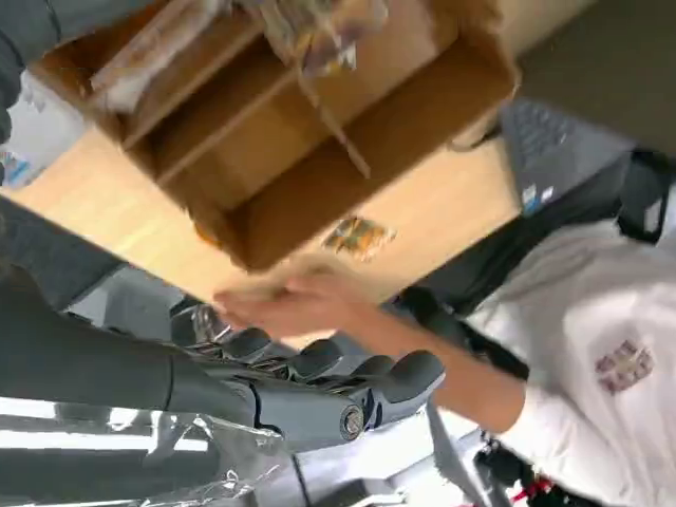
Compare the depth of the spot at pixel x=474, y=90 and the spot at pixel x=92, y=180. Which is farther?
The spot at pixel x=92, y=180.
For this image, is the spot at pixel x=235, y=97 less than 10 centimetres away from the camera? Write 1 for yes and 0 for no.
0
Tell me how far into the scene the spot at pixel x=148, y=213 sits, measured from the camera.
39.3 centimetres.
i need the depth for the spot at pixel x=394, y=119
28.4 centimetres.
